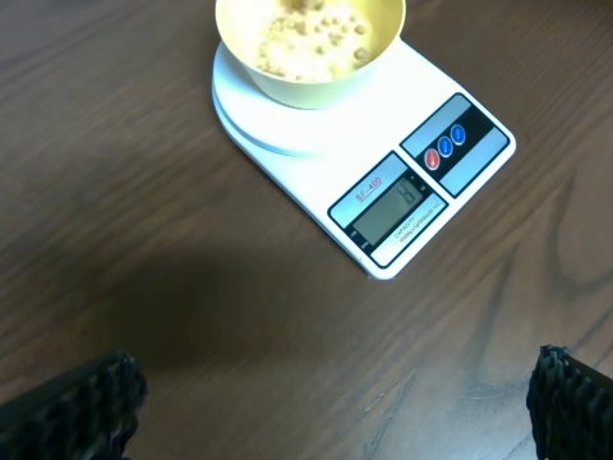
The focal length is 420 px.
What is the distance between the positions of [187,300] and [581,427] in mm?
248

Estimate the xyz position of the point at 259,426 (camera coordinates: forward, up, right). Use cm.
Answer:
(25.4, -11.9, -2.8)

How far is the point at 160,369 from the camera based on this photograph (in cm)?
26.9

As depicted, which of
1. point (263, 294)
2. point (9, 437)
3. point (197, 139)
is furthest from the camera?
point (197, 139)

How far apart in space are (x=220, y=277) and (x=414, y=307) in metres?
0.13

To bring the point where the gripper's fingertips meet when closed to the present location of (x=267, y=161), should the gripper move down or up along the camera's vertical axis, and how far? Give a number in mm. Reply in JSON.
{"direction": "up", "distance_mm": 82}

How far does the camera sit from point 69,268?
0.973ft

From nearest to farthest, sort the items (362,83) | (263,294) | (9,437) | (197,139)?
(9,437) < (362,83) < (263,294) < (197,139)

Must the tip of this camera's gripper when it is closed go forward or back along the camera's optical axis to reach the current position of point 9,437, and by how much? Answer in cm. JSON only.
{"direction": "back", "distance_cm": 3.4}

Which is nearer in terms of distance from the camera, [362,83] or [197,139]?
[362,83]

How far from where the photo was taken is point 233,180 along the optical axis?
312mm

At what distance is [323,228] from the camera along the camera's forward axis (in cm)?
27.8

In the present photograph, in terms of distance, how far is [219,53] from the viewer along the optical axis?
31.3 centimetres

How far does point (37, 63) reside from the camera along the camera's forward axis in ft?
1.19

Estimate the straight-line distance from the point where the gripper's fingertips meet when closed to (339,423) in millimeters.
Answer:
179

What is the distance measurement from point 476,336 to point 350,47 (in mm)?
216

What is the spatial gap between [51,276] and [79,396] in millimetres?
257

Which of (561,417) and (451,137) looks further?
(451,137)

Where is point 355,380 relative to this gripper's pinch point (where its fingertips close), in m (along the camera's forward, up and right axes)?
(0.164, -0.061, 0.024)

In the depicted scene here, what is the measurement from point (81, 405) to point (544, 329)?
27.3 cm

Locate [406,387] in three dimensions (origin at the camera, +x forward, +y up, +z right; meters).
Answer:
(0.256, -0.099, 0.063)

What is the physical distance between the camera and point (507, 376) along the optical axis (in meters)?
0.25

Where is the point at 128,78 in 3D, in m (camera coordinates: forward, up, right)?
(0.351, 0.124, -0.145)

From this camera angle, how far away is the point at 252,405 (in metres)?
0.26

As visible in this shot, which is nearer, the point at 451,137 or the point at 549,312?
the point at 549,312

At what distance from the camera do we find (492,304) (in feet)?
0.89

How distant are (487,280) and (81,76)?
35.7 centimetres
